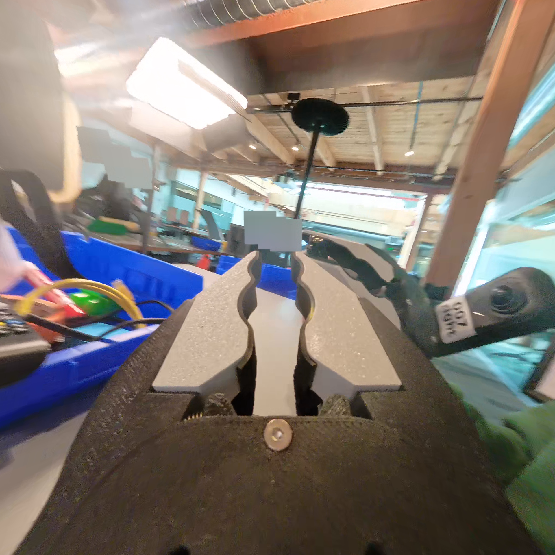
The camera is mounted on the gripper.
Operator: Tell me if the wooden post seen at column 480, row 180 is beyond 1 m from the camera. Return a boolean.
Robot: True
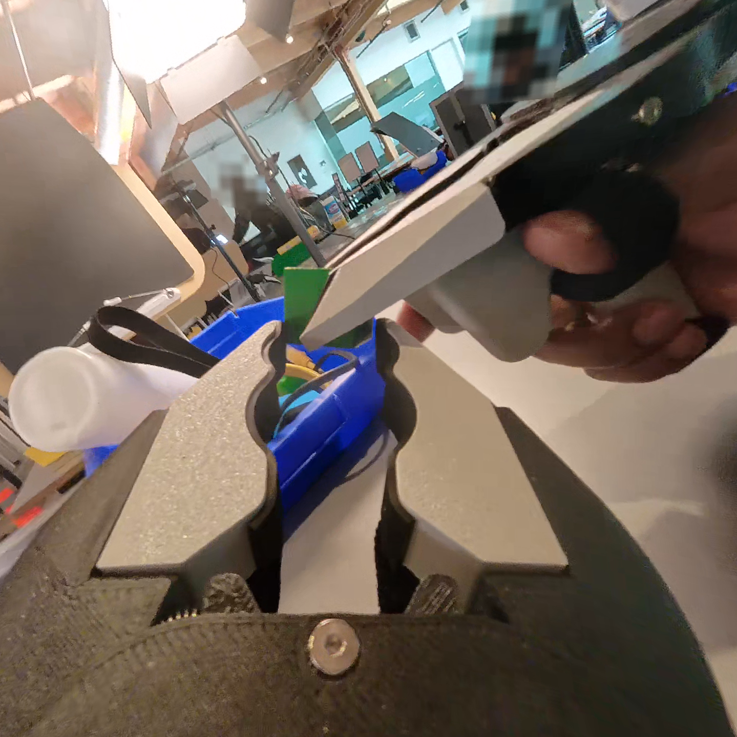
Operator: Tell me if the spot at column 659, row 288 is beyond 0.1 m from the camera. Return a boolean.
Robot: True
